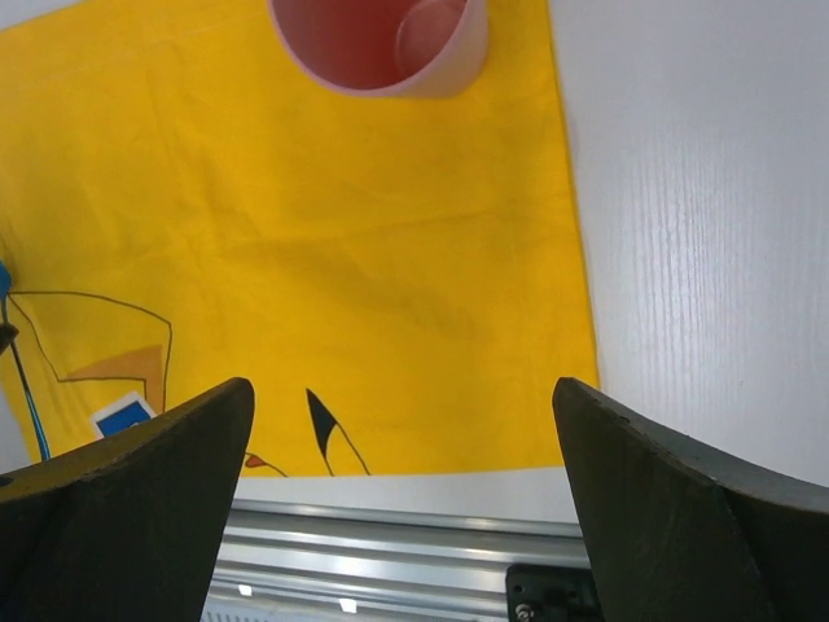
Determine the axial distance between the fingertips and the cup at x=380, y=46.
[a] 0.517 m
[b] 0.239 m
[b]
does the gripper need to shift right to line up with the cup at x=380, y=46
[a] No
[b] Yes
[a]
